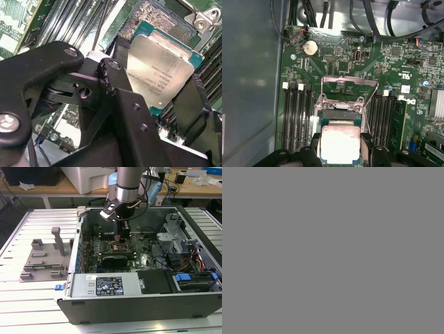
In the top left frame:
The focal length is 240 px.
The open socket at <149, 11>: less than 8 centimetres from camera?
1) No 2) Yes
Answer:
1) No
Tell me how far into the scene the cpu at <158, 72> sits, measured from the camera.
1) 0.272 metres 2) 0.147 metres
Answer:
2) 0.147 metres
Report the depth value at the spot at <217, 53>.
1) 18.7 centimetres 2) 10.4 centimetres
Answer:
1) 18.7 centimetres
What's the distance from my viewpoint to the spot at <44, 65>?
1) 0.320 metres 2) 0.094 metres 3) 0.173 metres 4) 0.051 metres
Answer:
2) 0.094 metres
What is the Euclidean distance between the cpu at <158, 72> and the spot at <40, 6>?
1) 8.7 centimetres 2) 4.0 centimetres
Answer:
1) 8.7 centimetres
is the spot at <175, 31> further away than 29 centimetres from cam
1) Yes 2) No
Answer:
2) No
